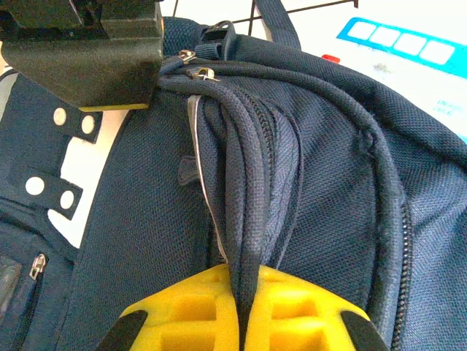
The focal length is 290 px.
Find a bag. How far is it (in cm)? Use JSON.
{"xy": [237, 162], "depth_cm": 9.2}
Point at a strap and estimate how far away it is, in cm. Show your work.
Location: (278, 22)
Endpoints: (268, 29), (289, 19)
Size in the image = √((289 - 268)² + (29 - 19)²) = 23 px
True size ≈ 2.2 cm
Distance from the camera = focal length · true size / size in the image = 290 · 2.2 / 23 = 27.7 cm
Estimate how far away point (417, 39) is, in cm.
22.7
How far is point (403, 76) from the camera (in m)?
0.221
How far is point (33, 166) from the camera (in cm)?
23.7
